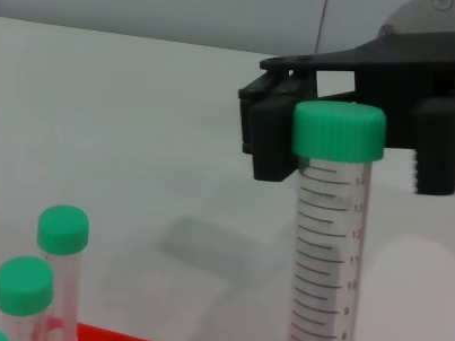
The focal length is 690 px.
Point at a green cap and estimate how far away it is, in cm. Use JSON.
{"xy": [25, 280], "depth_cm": 24.4}
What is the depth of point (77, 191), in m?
0.50
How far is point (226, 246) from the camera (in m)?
0.46
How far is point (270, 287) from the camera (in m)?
0.43
